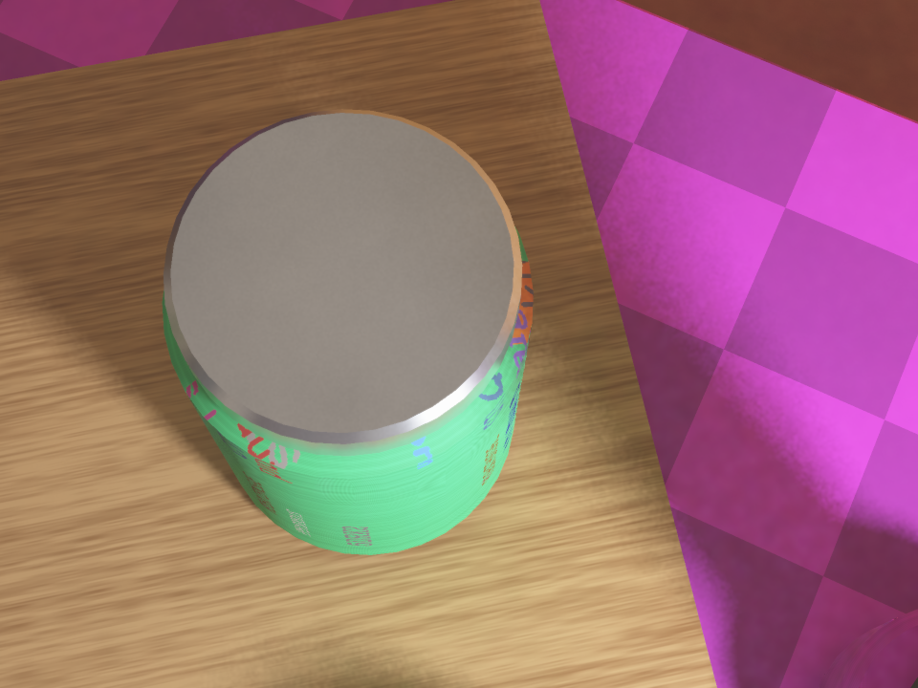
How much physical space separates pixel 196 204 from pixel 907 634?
22.2 centimetres

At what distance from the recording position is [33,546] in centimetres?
43.6

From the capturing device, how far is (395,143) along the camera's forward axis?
13.38 inches

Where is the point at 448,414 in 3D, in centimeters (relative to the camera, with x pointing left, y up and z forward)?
(0.2, -1.6, 32.5)

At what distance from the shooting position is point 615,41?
1.615 feet

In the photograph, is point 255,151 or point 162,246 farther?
point 162,246

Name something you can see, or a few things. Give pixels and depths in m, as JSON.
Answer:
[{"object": "jar", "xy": [351, 326], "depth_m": 0.326}]

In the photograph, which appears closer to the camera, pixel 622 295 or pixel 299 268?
pixel 299 268

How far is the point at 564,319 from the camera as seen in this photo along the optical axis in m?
0.460

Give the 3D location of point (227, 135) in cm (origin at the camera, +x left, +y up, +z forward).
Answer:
(7.6, 6.9, 47.9)

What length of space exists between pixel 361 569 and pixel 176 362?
118 millimetres

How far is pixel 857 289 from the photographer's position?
465mm

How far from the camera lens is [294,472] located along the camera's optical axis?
1.104 feet

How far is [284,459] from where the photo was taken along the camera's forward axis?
0.335 metres

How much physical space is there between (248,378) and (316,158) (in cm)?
5.5

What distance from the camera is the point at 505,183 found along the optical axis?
1.556ft

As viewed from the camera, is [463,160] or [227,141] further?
[227,141]

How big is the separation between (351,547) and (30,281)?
0.452ft
